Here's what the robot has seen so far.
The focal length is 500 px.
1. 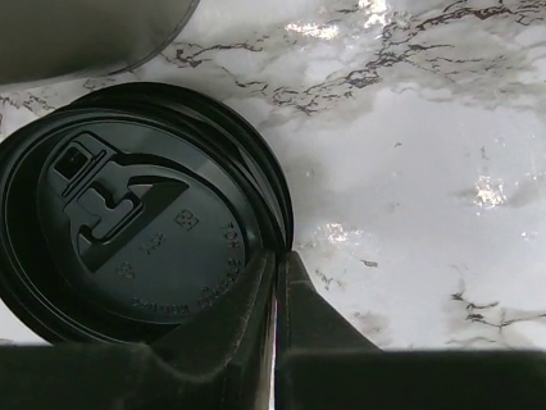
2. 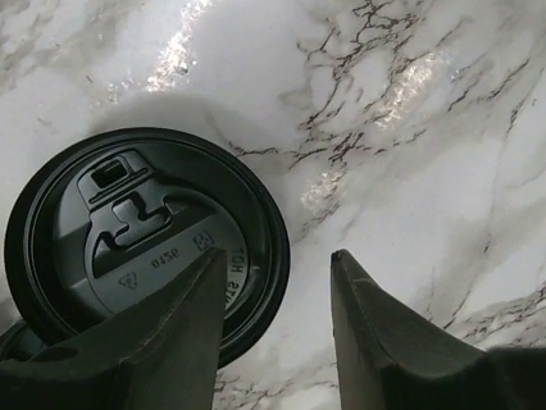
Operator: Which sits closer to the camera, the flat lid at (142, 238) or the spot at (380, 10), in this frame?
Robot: spot at (380, 10)
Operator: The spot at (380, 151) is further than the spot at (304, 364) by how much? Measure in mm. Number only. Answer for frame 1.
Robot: 133
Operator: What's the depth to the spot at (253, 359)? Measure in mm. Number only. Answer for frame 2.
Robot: 224
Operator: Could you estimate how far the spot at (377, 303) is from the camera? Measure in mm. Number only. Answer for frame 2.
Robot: 100
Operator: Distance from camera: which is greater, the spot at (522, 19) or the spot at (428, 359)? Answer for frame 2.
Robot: spot at (522, 19)
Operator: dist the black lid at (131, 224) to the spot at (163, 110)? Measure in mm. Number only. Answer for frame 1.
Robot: 41
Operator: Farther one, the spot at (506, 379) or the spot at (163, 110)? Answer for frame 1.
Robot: spot at (163, 110)
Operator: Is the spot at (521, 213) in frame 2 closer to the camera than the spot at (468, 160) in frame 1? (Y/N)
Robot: N
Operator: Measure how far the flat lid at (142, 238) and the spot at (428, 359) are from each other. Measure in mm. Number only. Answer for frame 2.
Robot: 130
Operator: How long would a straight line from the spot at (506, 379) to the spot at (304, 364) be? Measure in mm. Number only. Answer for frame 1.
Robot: 13
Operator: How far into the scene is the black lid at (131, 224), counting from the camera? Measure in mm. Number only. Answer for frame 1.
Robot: 172
